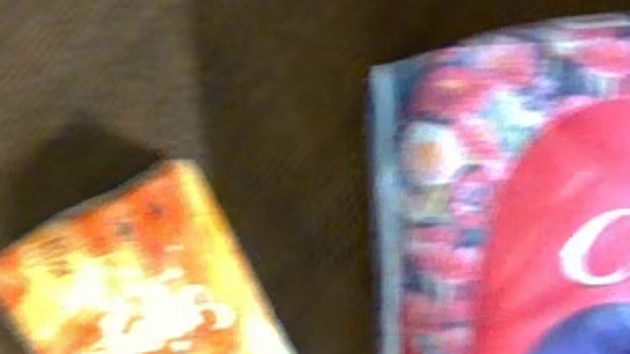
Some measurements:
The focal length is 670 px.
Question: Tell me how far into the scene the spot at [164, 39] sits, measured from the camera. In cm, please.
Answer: 17.3 cm.

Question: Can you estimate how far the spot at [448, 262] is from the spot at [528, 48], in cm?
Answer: Around 4.6 cm.

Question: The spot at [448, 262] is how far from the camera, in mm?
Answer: Around 141 mm.

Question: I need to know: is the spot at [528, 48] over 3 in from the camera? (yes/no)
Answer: yes

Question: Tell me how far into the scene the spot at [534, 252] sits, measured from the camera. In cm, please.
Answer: Approximately 14.1 cm.

